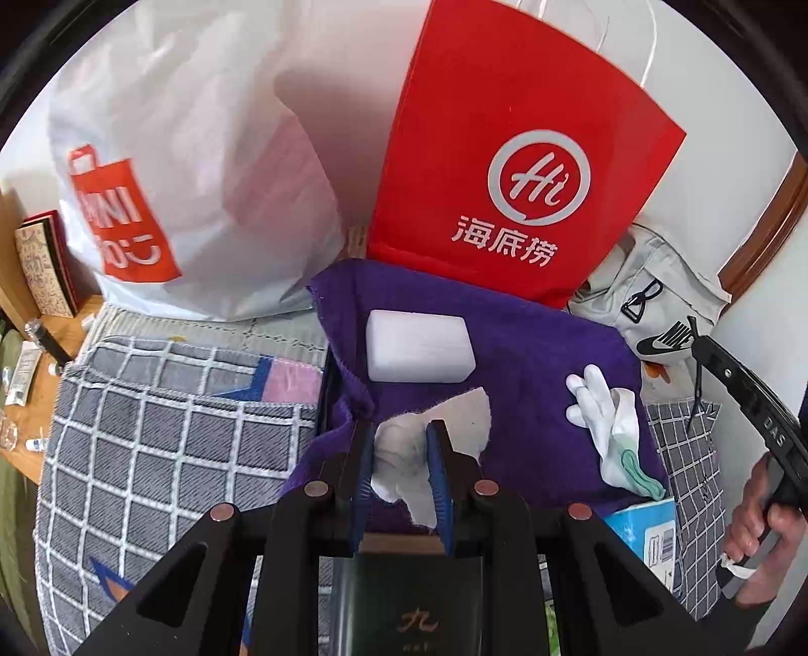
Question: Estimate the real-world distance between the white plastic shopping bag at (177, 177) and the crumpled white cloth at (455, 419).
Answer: Approximately 17.7 cm.

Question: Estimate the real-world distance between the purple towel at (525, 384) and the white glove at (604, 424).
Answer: Approximately 8.8 cm.

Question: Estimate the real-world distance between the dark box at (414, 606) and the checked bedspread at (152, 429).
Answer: Approximately 21.2 cm.

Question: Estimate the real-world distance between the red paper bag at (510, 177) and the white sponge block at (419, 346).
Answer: Approximately 14.7 cm.

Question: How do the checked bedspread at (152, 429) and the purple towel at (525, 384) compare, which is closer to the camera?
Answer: The checked bedspread is nearer the lens.

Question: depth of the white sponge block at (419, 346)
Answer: I'd estimate 23.4 cm.

